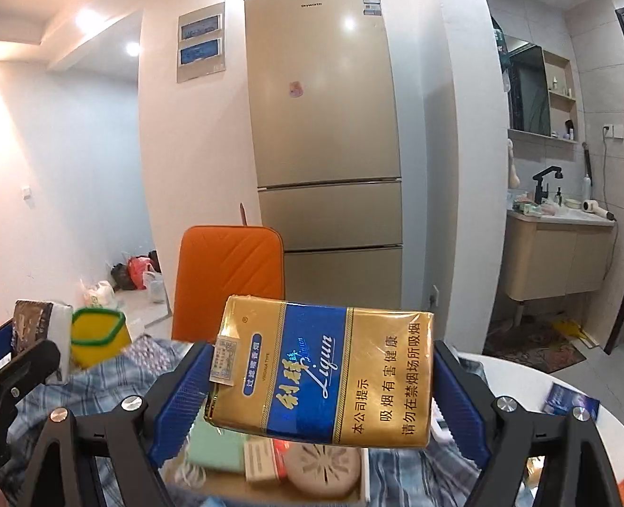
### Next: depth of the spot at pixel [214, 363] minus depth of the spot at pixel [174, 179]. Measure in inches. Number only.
-57.9

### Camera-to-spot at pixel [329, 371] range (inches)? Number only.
3.8

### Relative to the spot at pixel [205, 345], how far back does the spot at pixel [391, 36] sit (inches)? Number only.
43.7

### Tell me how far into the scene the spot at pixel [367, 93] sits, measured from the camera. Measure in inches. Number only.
34.8

